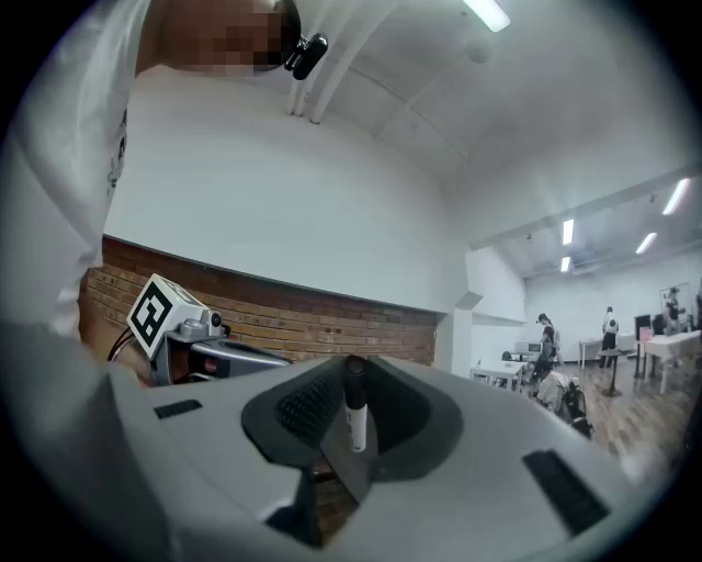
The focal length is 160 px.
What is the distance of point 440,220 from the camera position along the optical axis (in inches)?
67.24

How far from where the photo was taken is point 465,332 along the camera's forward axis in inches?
57.80

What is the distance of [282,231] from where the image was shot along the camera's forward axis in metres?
0.857

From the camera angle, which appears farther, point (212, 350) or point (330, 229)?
point (330, 229)

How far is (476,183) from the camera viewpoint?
4.769 feet

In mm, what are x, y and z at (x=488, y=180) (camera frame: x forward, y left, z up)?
(1320, -1428, 1030)

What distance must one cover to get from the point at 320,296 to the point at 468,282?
4.304 feet

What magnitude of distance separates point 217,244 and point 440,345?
1.903 m

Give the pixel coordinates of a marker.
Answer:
[357, 416]

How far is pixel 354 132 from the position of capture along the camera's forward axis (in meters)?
1.336

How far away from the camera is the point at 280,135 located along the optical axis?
943mm

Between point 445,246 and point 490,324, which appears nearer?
point 445,246

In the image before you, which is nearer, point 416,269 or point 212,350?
point 212,350

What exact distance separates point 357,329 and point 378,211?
2.986 feet

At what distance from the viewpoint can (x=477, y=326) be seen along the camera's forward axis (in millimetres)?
2088

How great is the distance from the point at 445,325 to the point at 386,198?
4.289 feet

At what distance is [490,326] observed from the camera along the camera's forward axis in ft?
7.727

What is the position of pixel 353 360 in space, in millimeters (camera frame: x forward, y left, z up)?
(106, 0, -57)
